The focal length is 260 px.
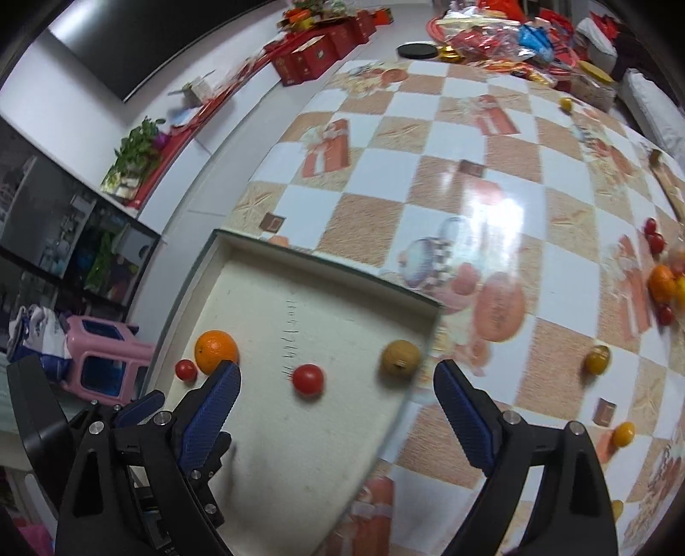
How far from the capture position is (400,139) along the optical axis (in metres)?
0.24

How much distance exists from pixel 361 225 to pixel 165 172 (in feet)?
4.53

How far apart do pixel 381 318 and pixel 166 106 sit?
72.75 inches

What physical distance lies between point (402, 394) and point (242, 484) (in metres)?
0.16

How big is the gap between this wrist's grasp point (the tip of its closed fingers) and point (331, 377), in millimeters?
58

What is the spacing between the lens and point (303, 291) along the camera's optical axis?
21.0cm

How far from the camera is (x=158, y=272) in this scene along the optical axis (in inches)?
46.72

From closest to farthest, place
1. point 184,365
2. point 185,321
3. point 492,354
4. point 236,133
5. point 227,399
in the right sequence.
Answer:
1. point 227,399
2. point 492,354
3. point 184,365
4. point 185,321
5. point 236,133

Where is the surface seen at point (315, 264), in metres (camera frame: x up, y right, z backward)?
(0.020, -0.015, -0.190)

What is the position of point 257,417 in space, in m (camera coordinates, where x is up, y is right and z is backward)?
(-0.100, -0.062, -0.185)

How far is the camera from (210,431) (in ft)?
0.25

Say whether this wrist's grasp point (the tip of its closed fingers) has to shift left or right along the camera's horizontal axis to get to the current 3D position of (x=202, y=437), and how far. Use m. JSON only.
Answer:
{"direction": "left", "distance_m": 0.045}

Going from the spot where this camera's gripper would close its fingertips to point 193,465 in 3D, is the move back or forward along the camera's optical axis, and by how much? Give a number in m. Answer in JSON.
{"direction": "back", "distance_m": 0.069}

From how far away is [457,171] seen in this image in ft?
0.69

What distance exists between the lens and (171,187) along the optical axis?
3.769 feet

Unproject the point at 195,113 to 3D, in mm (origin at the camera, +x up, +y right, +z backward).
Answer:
(1075, -849, -1145)

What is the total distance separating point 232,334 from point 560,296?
0.27 metres

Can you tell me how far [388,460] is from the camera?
153mm

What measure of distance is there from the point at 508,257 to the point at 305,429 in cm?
20.1

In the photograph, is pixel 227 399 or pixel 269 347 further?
pixel 269 347

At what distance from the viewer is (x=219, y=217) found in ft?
3.78

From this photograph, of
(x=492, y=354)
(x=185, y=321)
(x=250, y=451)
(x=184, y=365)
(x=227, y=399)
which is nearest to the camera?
(x=227, y=399)

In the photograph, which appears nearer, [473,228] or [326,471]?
[326,471]

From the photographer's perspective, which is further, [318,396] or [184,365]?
[184,365]

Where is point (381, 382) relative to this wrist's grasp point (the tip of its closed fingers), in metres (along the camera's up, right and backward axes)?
(-0.026, 0.030, -0.041)

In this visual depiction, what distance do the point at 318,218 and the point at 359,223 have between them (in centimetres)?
4.0

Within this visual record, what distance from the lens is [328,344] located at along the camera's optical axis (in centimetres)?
19.0
